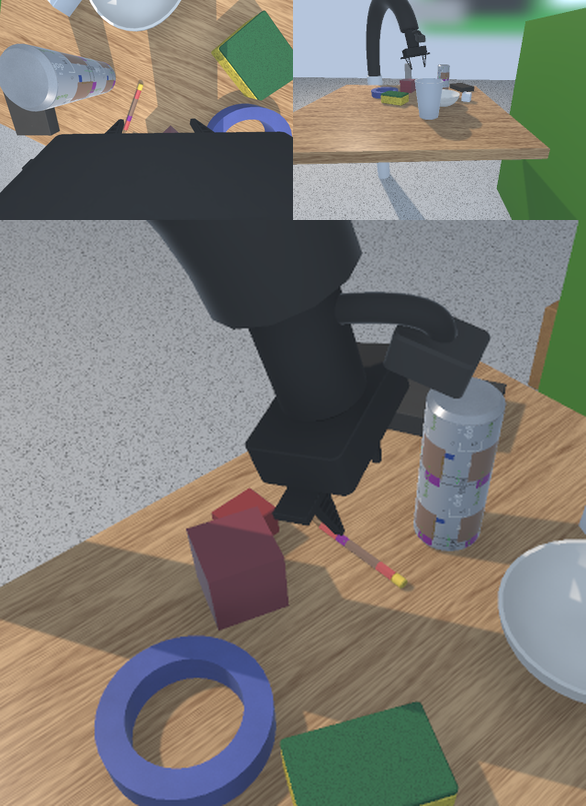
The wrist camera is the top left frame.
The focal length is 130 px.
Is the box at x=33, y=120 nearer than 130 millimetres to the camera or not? no
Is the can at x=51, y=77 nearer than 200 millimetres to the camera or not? yes
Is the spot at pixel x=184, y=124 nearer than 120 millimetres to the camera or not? no
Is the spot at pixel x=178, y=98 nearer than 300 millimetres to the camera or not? yes
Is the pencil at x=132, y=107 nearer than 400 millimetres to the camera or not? yes
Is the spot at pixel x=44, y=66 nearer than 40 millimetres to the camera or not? no
